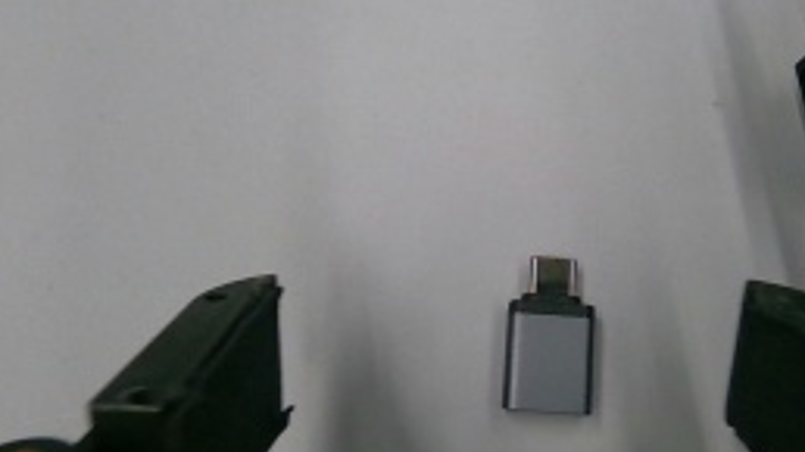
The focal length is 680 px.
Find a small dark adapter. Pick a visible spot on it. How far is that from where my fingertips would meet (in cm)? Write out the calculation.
Where the fingertips would meet: pixel (492, 307), depth: about 11.2 cm
Small dark adapter: pixel (553, 322), depth: about 11.4 cm
Ahead = object depth - fingertip depth = 11.4 - 11.2 = 0.2 cm
Right of the fingertips: about 1.0 cm
Down from the fingertips: about 0.3 cm
Distance = sqrt(ahead^2 + right^2 + down^2) = sqrt(0.2^2 + 1.0^2 + 0.3^2) = 1.1 cm
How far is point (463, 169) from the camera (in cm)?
12.6
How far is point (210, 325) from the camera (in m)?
0.076
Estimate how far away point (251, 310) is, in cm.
8.2
